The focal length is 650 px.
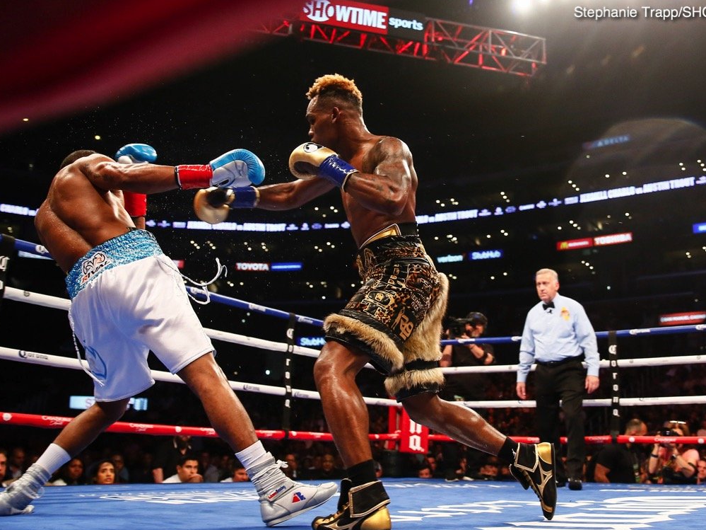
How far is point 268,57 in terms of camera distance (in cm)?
1430

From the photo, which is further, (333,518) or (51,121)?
(51,121)

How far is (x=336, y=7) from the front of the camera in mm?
13080

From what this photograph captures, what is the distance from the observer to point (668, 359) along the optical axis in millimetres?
4238

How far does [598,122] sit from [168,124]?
12994 millimetres

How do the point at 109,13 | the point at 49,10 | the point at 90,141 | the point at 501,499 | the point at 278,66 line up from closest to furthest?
the point at 501,499, the point at 49,10, the point at 109,13, the point at 278,66, the point at 90,141

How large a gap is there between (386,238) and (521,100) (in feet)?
58.0

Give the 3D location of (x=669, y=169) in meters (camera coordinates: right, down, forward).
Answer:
(9.97, -3.00, 20.38)

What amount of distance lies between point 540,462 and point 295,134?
55.4 ft

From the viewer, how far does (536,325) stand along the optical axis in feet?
14.0

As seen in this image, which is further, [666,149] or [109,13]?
[666,149]

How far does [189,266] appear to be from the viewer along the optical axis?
74.2 ft

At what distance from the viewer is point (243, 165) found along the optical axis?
2.14 m

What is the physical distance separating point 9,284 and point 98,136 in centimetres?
563

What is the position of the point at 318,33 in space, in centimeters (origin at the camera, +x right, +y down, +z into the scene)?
(-70, -469, 1314)

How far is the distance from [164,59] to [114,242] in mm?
11304

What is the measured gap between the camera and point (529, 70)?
1476 centimetres

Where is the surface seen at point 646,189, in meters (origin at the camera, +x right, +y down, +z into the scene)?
(9.26, -2.38, 20.38)

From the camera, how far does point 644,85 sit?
17.8 metres

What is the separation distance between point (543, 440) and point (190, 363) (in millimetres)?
2956

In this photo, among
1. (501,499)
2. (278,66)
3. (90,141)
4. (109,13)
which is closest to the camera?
(501,499)

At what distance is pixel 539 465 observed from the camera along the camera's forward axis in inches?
85.3

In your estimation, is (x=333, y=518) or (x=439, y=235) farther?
(x=439, y=235)
